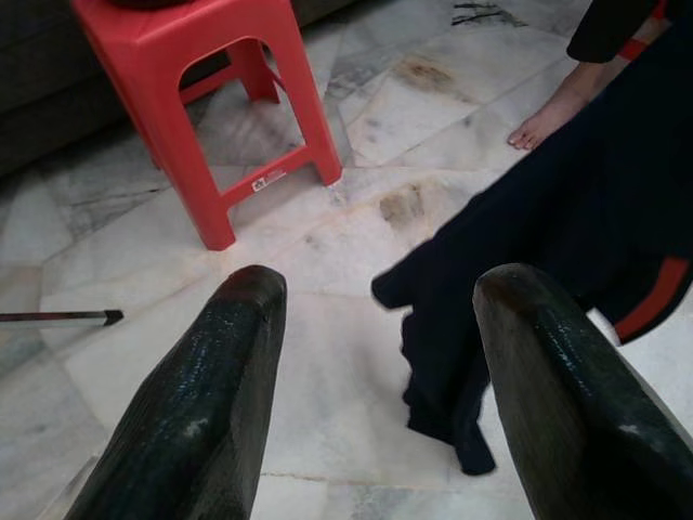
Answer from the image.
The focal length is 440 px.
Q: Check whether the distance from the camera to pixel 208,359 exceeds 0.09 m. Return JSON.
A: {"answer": false}
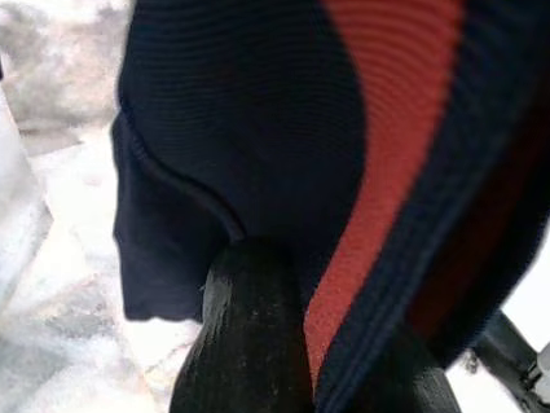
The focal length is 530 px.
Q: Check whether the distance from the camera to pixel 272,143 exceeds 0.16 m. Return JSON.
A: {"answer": false}
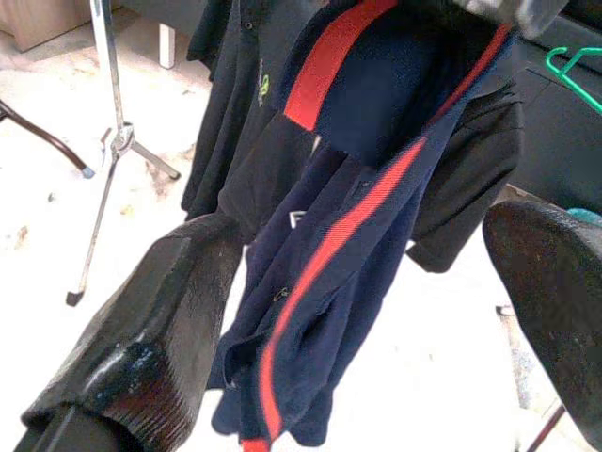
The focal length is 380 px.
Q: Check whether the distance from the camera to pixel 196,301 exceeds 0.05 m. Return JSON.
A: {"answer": true}
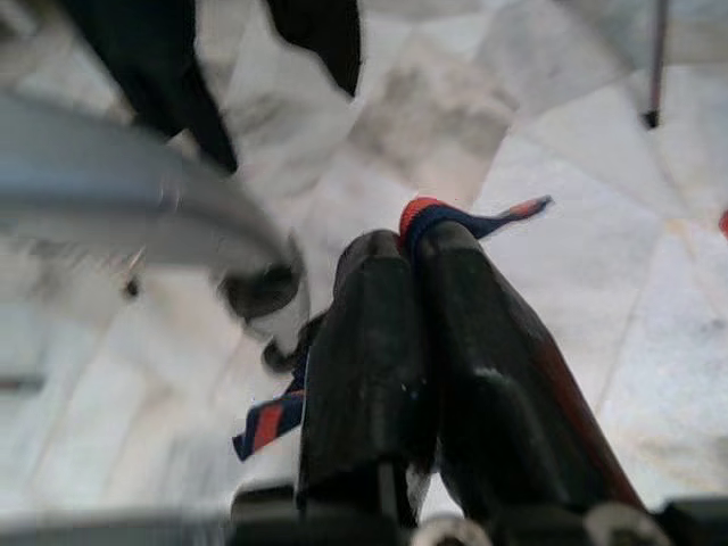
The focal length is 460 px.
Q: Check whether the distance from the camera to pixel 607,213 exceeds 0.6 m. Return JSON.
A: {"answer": true}
